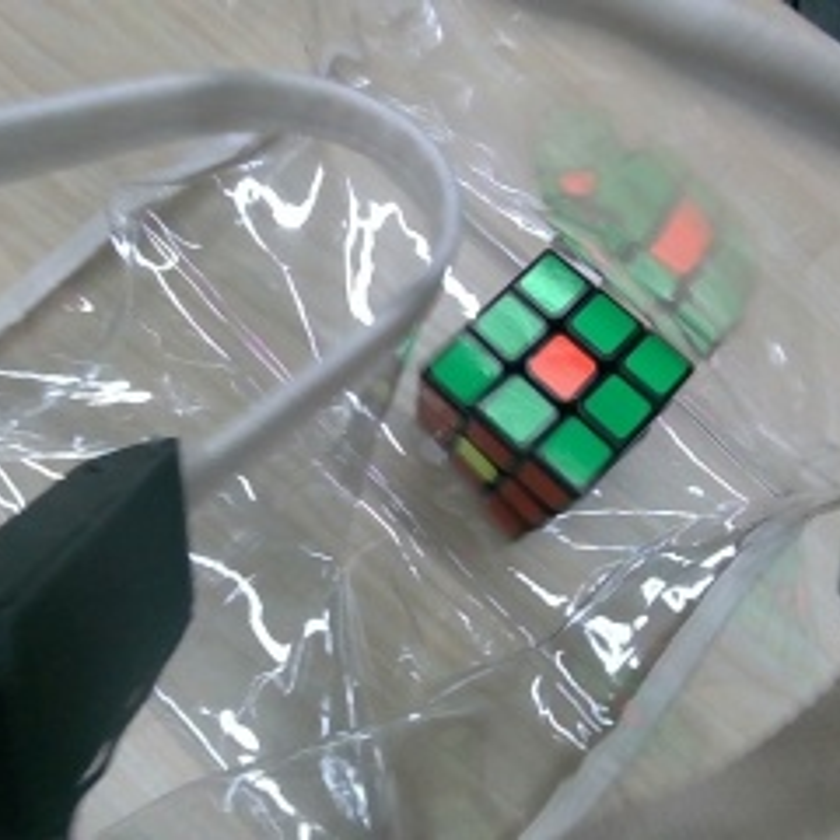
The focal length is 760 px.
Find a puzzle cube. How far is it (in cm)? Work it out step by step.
Location: (554, 379)
Edges: (473, 322), (614, 463)
Size in pixels = sqrt((614 - 473)**2 + (463 - 322)**2) = 199 px
True size ~ 5.5 cm
Depth = focal length * true size / size in pixels = 760 * 5.5 / 199 = 21.0 cm
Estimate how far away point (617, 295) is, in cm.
28.3
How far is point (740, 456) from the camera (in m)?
0.270
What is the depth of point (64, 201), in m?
0.272
